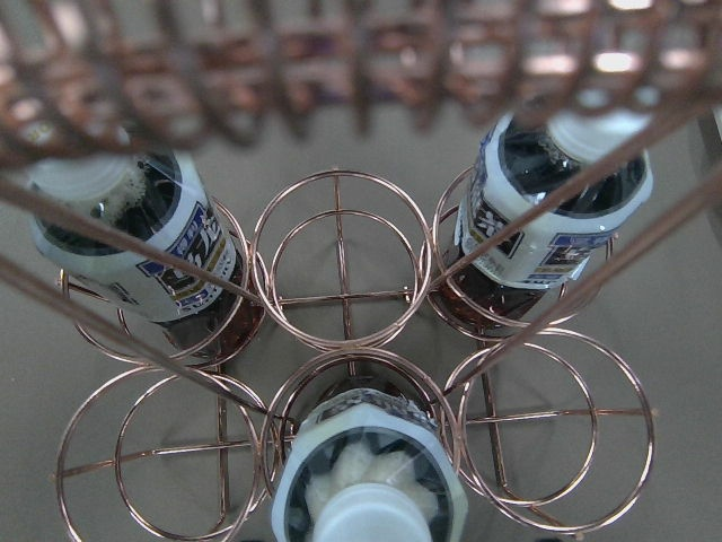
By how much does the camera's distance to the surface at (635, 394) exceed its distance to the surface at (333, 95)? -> 19.3 centimetres
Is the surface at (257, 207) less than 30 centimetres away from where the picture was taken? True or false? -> False
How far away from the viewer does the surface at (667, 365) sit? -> 34.7 centimetres
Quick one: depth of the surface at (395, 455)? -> 18.1 centimetres
